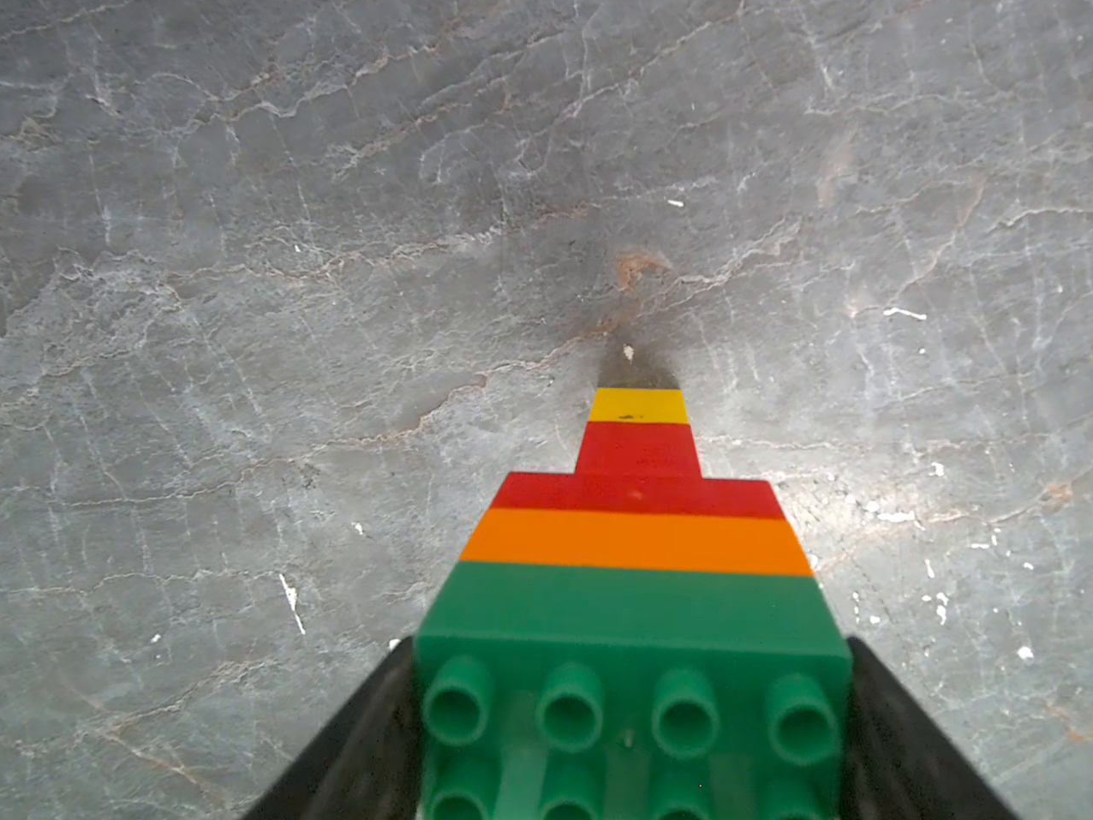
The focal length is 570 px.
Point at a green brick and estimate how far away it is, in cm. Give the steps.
Position in the image: (731, 644)
Opposite edges: (424, 701), (846, 701)
Size in the image = 846 - 424 = 422 px
Real size ≈ 6.0 cm
Depth = focal length × real size / size in the image = 570 × 6.0 / 422 = 8.1 cm
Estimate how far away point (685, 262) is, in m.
0.20
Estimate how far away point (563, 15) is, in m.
0.19
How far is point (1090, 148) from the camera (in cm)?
19.8
